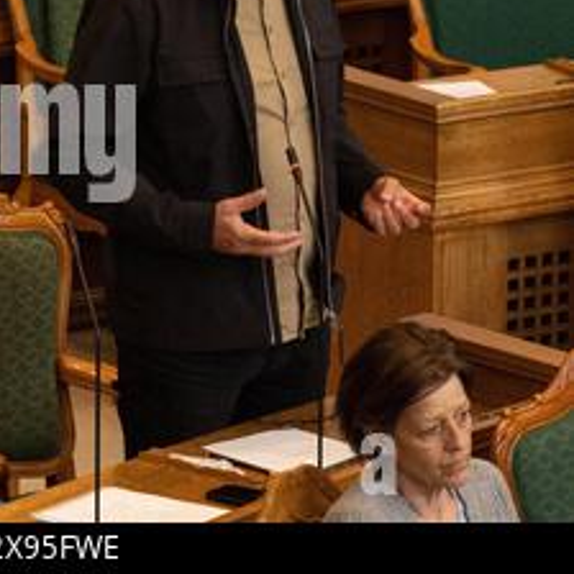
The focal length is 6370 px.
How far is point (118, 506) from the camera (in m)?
9.195
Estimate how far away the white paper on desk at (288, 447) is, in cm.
955.5
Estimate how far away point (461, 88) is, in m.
12.508
